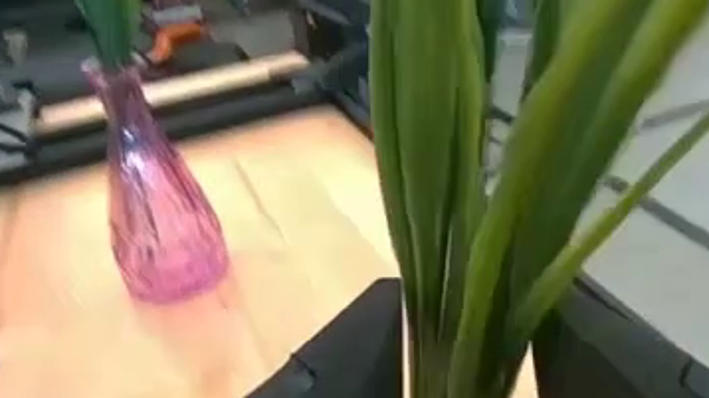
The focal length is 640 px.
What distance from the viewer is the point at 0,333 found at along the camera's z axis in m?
0.405

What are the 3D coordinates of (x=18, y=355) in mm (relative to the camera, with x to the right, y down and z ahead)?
(-193, 90, 385)

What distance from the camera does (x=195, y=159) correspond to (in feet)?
1.915

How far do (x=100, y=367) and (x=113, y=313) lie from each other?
0.047 m

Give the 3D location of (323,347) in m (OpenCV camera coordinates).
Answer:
(-0.003, 0.018, 0.077)

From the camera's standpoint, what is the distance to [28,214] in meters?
0.530

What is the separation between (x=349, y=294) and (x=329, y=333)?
31.6 cm

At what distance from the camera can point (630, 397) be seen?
66 millimetres

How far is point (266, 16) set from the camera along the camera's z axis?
360.8cm

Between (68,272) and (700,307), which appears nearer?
(68,272)

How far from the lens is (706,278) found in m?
1.629

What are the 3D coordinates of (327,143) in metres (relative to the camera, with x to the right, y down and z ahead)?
(-0.023, -0.050, 0.582)

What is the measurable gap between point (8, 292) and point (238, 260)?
152 mm

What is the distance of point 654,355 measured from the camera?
7.3cm

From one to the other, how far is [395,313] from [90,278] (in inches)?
15.70

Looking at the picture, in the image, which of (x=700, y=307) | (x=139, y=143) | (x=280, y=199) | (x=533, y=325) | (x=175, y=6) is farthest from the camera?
(x=175, y=6)

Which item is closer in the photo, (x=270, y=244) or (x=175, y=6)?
(x=270, y=244)

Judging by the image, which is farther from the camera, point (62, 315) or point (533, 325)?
point (62, 315)

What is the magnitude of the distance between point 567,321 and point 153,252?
0.344 meters

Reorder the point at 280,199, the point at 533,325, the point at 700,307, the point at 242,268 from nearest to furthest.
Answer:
the point at 533,325 < the point at 242,268 < the point at 280,199 < the point at 700,307

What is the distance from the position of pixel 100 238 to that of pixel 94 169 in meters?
0.128

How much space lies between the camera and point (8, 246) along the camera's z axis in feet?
1.613

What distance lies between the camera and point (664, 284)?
1.639 metres
